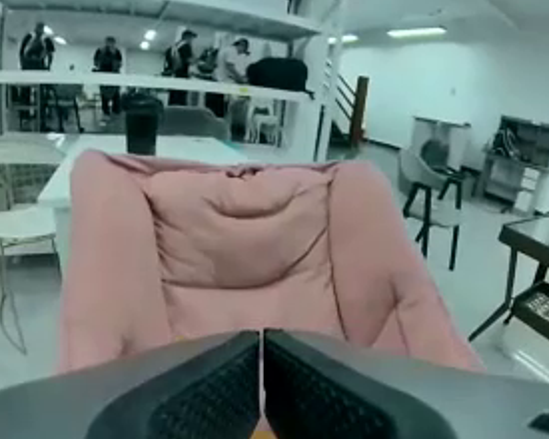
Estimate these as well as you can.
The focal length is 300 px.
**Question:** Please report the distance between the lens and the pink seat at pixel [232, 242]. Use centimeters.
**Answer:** 53.7 centimeters

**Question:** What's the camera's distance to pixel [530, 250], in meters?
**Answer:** 0.962 meters

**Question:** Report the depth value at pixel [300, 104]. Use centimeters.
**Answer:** 215.2 centimeters

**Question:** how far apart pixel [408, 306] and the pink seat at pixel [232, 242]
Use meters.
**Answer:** 0.355 meters

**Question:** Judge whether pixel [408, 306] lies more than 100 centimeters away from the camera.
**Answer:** nope

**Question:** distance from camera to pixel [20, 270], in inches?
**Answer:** 56.7 inches

